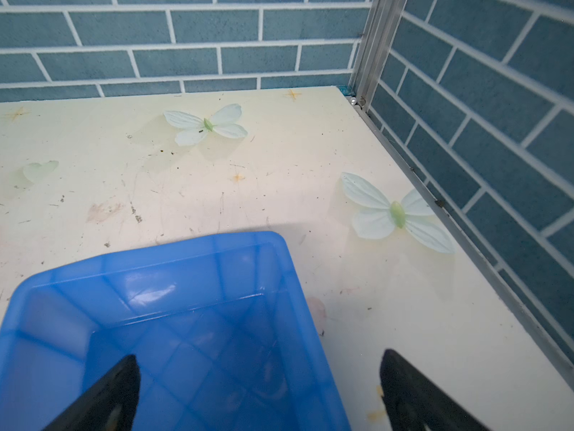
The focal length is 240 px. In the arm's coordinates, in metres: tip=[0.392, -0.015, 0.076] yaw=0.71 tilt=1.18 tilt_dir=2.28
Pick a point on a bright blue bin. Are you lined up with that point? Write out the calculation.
Bright blue bin: pixel (201, 304)
Spot straight below the gripper: (251, 390)
Error right in the picture ≈ -0.035 m
Error up in the picture ≈ 0.046 m
Picture right, in the arm's axes = (cos(yaw), sin(yaw)) = (cos(0.71), sin(0.71)) = (0.758, 0.652)
Picture up, in the arm's axes = (-sin(yaw), cos(yaw)) = (-0.652, 0.758)
Move = error right * picture right + error up * picture up = -0.035 * (0.758, 0.652) + 0.046 * (-0.652, 0.758) = (-0.057, 0.012) m
Target = tip + move = (0.392, -0.015) + (-0.057, 0.012) = (0.335, -0.003) m
Distance to move = sqrt((-0.057)^2 + 0.012^2) = 0.058 m
Lined up (within 0.02 m)? 0.058 >= 0.02, so no
